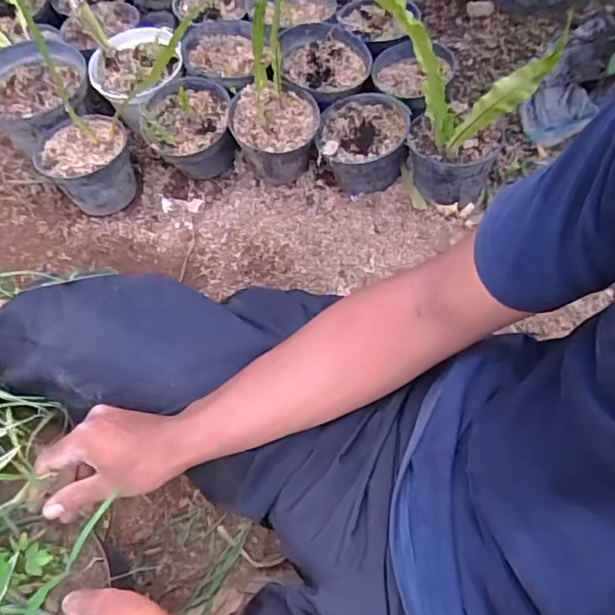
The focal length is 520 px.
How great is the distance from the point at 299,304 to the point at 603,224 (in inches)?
12.94

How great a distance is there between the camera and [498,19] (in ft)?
3.379

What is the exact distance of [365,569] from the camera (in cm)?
39.5

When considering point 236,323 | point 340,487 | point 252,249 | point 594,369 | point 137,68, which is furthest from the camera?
point 137,68

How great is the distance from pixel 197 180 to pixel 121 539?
1.738ft

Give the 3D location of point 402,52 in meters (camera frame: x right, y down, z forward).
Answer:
(0.156, -0.418, 0.844)

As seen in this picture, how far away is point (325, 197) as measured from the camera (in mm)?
810

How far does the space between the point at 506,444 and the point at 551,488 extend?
46 mm

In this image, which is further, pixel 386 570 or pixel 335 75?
pixel 335 75

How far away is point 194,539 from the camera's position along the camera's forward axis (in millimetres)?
590

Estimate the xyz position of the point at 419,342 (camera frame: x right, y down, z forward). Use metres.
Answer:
(0.091, 0.028, 0.426)

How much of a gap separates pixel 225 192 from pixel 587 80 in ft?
1.896

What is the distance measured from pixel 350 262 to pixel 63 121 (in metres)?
0.489

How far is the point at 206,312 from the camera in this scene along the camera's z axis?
56.5 cm

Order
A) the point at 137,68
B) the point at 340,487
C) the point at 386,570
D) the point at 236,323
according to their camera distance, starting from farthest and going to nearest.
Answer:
the point at 137,68 → the point at 236,323 → the point at 340,487 → the point at 386,570

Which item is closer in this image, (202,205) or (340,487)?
(340,487)

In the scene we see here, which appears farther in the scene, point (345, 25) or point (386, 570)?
point (345, 25)

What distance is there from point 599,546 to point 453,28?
3.473ft

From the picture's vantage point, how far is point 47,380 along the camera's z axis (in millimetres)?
562

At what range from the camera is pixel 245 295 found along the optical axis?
0.587m

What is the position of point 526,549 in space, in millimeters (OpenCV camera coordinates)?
(122, 135, 298)

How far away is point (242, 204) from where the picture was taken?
0.809 meters

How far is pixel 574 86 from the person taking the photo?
30.79 inches
